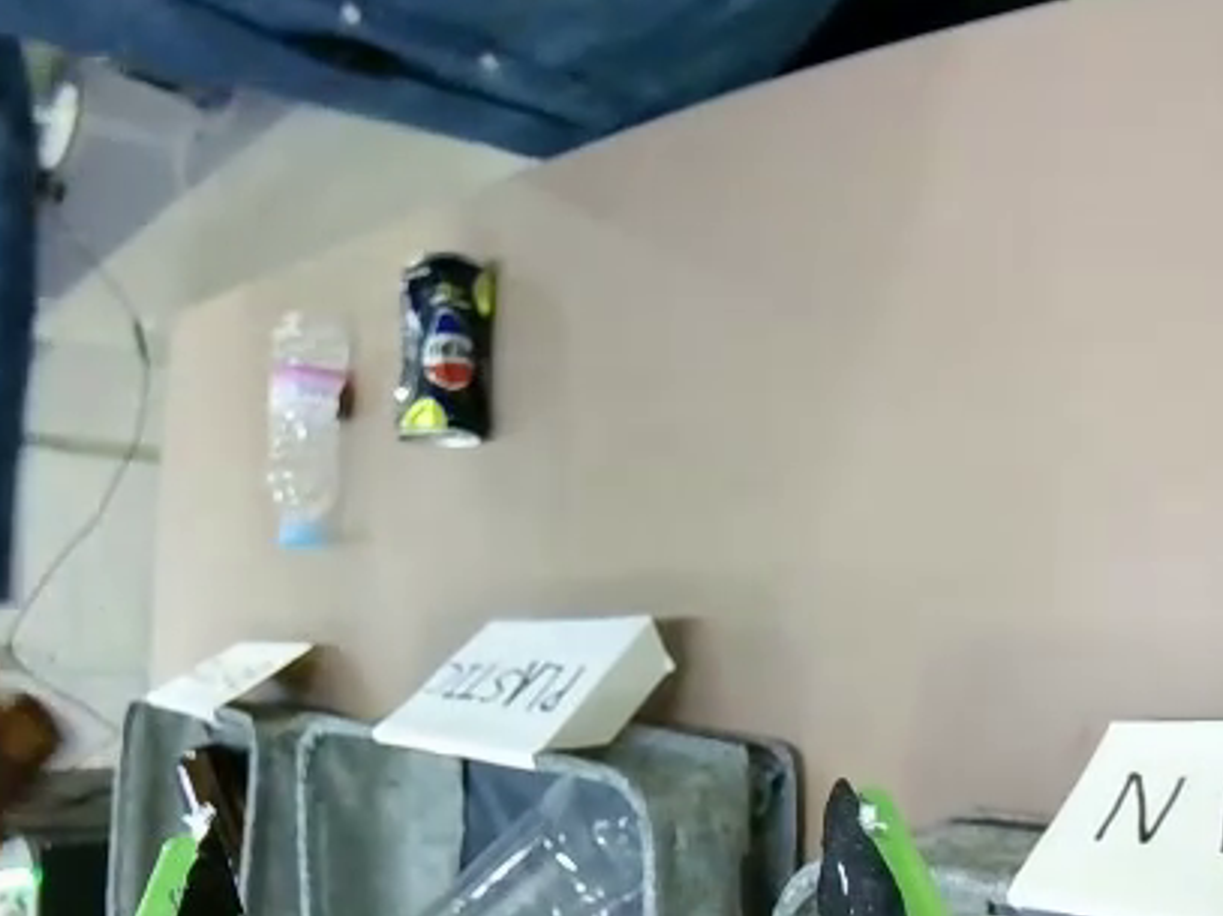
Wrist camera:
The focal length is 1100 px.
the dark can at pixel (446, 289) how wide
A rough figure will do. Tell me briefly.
0.05 m or so.
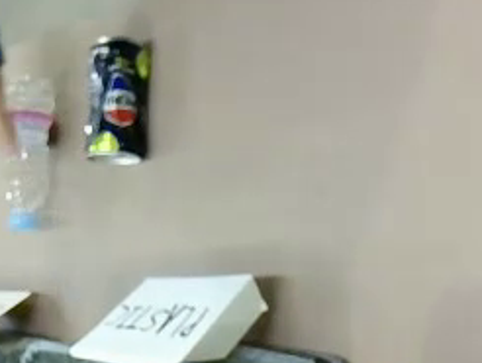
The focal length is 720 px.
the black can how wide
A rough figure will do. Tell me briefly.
0.05 m or so.
